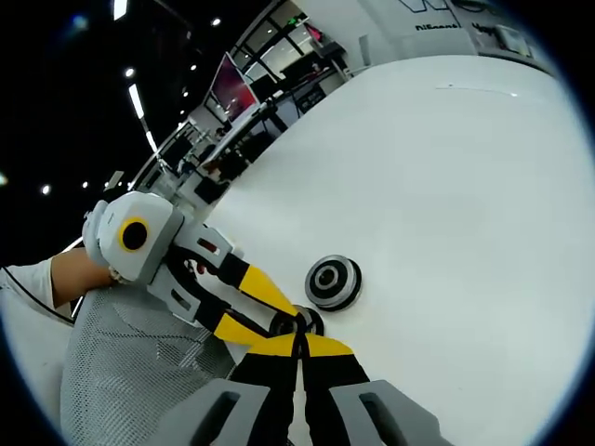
How far back from the lens is the spot at x=284, y=182, in millimeters?
Roughly 323 millimeters.
Check whether the distance from the camera to the spot at x=309, y=336 exceeds 50 millimeters.
Yes.
Seen from the camera, which is farther off, the spot at x=222, y=216 or the spot at x=381, y=312?
The spot at x=222, y=216.
The spot at x=368, y=206 is how far from the camera, in millimeters?
Roughly 185 millimeters.
Which object, the spot at x=213, y=109 or the spot at x=376, y=210, has more distance to the camera?
The spot at x=213, y=109.
Find the distance between the spot at x=284, y=182 and the spot at x=381, y=312. (Unit: millimeters)
Roughly 260 millimeters.
How far from the spot at x=309, y=336 is the spot at x=222, y=216, in millimeters?
Roughly 378 millimeters.
